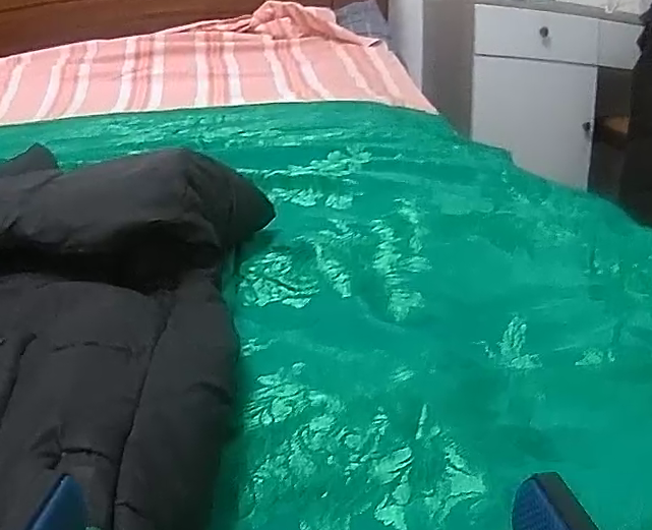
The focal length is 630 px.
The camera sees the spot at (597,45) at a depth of 1.7 m.
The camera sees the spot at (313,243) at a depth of 0.4 m.
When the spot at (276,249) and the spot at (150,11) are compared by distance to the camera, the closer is the spot at (276,249).
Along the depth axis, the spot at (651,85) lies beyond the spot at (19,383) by 1.2 m.
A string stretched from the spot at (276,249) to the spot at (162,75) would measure 1.3 m.
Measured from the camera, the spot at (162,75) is 1.5 m away.
